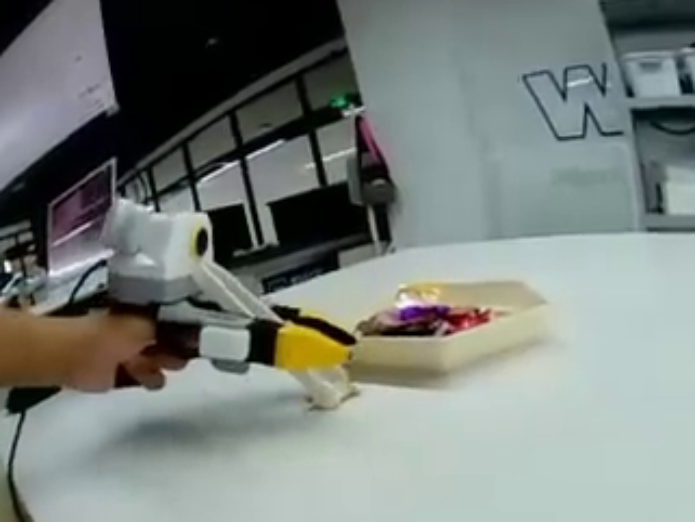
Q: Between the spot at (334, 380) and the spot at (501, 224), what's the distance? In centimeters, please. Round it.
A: 253 cm
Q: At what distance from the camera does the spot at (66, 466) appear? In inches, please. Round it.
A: 11 in
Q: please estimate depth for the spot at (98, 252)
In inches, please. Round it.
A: 33 in
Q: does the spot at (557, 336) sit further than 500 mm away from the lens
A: nope
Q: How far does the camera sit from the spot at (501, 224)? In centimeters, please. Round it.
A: 264 cm
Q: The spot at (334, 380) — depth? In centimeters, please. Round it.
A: 32 cm
